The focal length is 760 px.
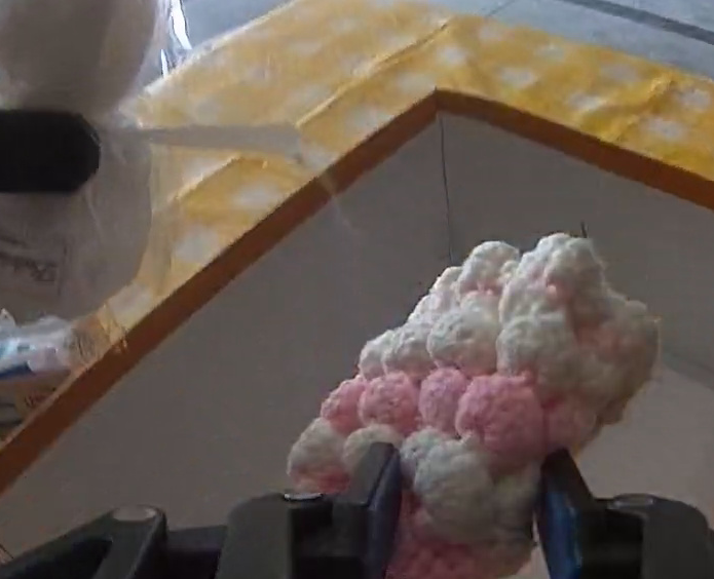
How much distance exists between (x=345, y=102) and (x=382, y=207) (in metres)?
0.229

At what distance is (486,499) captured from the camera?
0.124 metres

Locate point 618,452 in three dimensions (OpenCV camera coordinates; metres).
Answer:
(0.115, 0.073, 0.325)

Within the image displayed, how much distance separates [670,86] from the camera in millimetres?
537

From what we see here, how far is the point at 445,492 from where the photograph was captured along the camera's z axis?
0.124 meters

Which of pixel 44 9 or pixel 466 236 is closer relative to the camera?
pixel 44 9

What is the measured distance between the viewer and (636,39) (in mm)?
1373

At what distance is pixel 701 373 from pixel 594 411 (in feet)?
0.813

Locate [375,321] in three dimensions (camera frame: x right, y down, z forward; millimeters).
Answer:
(9, 17, 401)

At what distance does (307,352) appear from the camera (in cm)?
36.4

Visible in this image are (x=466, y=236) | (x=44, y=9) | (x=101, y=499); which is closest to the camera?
(x=44, y=9)

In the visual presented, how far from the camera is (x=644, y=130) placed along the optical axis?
0.498m

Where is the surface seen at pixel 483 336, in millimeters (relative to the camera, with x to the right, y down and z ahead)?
(23, 9, 140)

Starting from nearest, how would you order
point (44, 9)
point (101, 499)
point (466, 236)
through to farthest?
point (44, 9) < point (101, 499) < point (466, 236)

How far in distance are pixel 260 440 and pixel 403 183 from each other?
5.52 inches

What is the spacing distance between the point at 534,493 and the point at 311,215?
217 millimetres

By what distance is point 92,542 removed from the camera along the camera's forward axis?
8.8 centimetres

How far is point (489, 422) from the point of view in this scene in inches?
4.96

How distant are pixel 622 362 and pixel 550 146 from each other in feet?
0.709

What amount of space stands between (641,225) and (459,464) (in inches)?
9.13

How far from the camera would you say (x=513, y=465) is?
0.125m

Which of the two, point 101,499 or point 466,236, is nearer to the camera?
point 101,499
